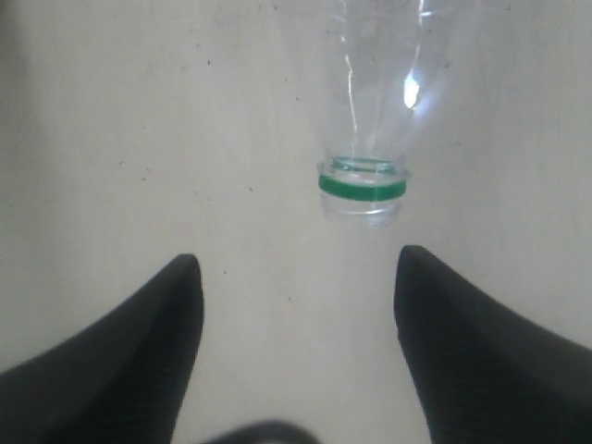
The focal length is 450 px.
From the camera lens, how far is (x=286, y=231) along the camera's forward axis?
223 millimetres

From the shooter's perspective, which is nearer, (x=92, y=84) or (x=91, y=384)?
(x=91, y=384)

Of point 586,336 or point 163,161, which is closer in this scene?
point 586,336

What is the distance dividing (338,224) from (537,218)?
81mm

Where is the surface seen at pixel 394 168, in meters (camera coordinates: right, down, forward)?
(0.042, -0.014, 0.192)

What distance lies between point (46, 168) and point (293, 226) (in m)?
0.172

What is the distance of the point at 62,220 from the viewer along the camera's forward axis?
0.294 metres

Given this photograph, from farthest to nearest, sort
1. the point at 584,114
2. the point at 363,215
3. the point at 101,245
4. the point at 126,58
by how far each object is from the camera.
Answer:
the point at 101,245 > the point at 126,58 > the point at 363,215 > the point at 584,114

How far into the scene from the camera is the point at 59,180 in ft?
0.937

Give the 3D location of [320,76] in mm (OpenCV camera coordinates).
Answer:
(11, -54, 196)

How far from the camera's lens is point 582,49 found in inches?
6.14

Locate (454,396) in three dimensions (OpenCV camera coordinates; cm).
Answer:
(3.2, 3.8, 9.0)

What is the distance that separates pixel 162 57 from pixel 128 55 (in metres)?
0.022

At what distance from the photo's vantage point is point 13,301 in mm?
343

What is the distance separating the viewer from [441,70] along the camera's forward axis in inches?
6.89

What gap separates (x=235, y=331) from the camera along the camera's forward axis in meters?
0.255

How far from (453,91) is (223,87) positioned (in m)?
0.105

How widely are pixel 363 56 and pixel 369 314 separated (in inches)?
4.58

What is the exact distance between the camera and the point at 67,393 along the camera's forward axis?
0.218ft

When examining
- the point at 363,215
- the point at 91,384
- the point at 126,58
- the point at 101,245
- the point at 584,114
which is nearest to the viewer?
the point at 91,384

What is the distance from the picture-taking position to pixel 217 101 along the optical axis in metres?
0.222

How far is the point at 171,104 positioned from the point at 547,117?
0.170 meters

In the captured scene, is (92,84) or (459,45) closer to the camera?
(459,45)
